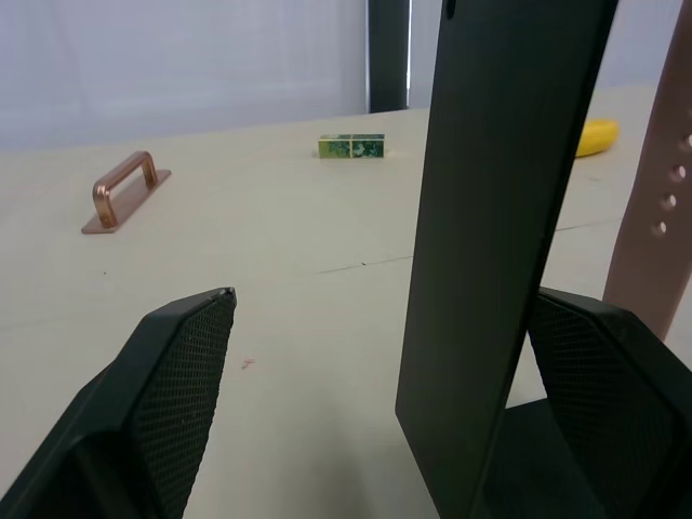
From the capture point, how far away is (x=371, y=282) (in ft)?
0.848

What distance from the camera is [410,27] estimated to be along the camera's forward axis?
0.720 m

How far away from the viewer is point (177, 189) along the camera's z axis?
41.3 cm

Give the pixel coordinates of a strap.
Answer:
(650, 205)

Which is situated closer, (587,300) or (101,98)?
(587,300)

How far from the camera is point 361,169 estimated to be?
43.3 centimetres

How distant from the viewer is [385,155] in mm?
466

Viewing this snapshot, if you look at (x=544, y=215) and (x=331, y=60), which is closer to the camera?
(x=544, y=215)

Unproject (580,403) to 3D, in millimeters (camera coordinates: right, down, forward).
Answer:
(42, 26, 75)

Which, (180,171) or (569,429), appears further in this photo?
(180,171)

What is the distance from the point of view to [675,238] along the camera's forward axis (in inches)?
3.31

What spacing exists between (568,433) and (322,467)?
0.336 ft

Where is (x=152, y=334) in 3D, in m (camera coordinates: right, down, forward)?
(-0.032, 0.013, 0.071)

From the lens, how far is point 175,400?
68 mm

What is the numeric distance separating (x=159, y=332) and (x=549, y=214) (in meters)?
0.069

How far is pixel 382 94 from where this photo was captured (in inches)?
29.70

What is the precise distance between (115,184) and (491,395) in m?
0.365

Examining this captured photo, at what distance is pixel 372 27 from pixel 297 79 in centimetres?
15.2
